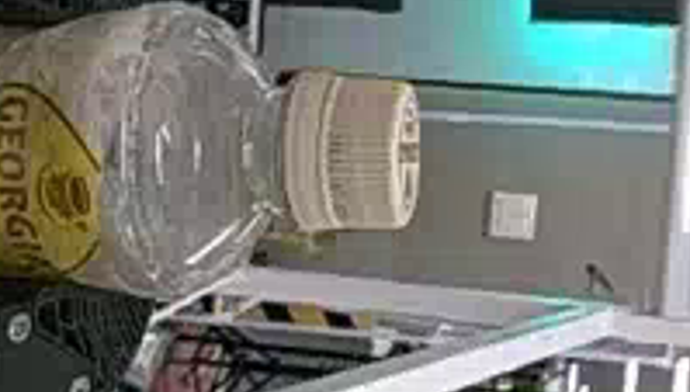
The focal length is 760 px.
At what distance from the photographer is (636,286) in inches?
77.54

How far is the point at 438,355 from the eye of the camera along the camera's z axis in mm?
309

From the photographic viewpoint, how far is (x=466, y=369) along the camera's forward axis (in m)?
0.317

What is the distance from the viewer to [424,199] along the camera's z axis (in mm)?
2103

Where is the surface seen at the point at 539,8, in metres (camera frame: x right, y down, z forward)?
(0.377, -0.363, 1.410)

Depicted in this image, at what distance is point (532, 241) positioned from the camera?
2.033 m

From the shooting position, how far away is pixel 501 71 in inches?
81.99

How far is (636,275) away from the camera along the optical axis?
1.967 metres

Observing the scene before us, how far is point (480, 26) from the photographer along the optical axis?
2.095 m

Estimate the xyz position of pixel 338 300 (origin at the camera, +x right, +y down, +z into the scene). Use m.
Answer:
(-0.003, 0.060, 0.444)

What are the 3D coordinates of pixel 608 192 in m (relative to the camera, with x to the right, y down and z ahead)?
(0.711, -0.009, 1.972)

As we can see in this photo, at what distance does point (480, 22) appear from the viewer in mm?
2096
